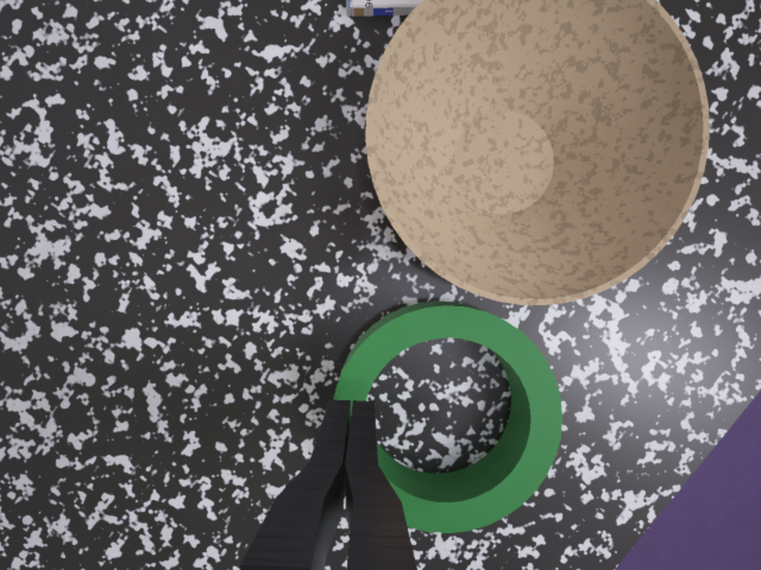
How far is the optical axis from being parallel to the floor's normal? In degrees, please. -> 3
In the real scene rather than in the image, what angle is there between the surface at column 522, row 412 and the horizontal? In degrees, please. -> 90
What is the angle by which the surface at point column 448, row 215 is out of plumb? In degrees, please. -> 49
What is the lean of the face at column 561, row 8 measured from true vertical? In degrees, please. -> 42
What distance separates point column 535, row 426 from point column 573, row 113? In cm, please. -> 14.7
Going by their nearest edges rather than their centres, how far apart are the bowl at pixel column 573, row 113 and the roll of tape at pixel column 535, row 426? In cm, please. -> 1.5
